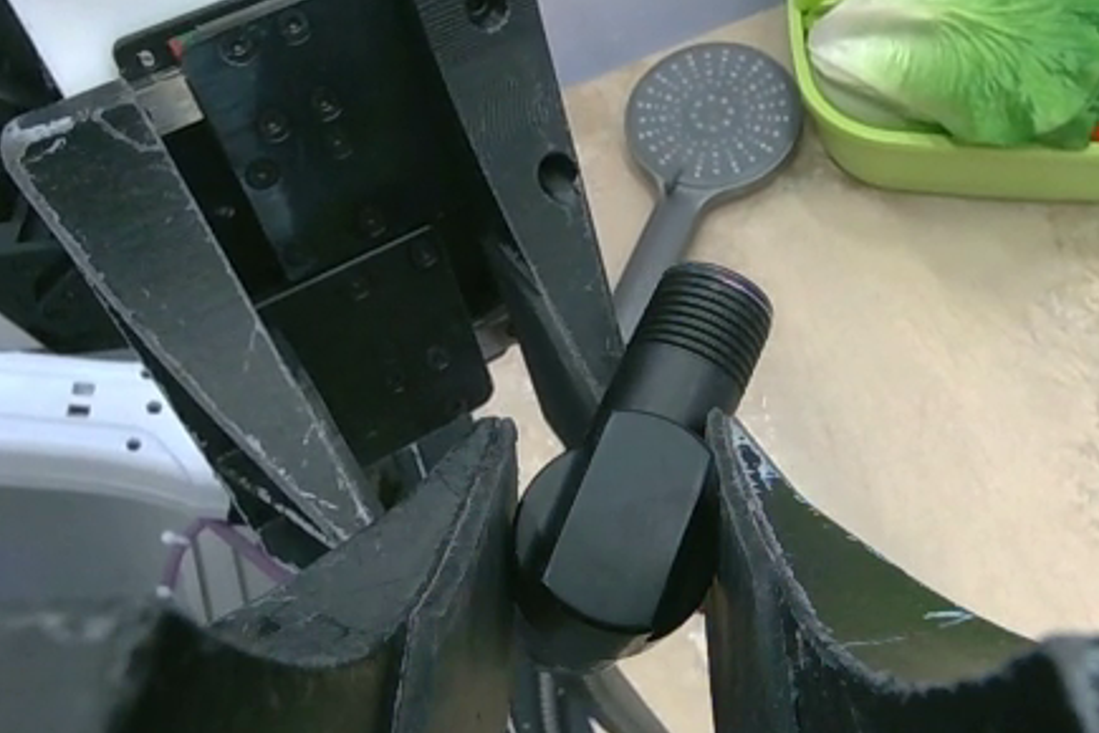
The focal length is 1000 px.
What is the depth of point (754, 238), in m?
0.65
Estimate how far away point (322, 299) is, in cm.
19.1
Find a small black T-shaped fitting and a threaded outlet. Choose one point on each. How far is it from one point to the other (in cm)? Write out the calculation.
Small black T-shaped fitting: at (620, 516), depth ≈ 11.9 cm
Threaded outlet: at (711, 314), depth ≈ 15.5 cm
Offset across the image ≈ 2.8 cm
Depth offset = 15.5 − 11.9 = 3.6 cm
Distance = √(offset across the image² + depth offset²) = √(2.8² + 3.6²) = 4.6 cm
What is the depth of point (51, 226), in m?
0.15
